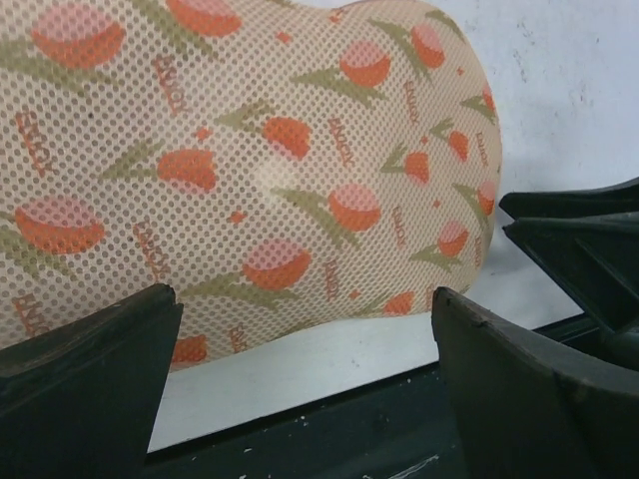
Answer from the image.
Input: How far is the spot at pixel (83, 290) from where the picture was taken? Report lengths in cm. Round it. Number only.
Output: 15
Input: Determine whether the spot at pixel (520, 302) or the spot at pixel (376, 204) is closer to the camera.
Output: spot at pixel (376, 204)
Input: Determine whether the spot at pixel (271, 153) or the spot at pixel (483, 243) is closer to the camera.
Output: spot at pixel (271, 153)
